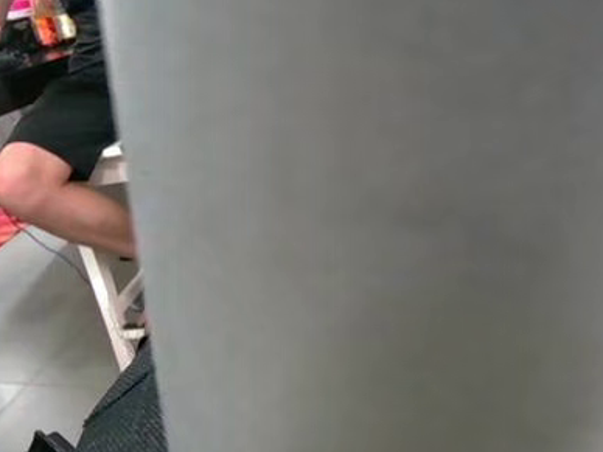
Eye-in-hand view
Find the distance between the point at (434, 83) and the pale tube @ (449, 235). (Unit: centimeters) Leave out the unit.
1.1
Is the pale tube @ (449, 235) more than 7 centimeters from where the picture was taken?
no
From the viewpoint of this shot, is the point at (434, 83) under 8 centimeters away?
yes
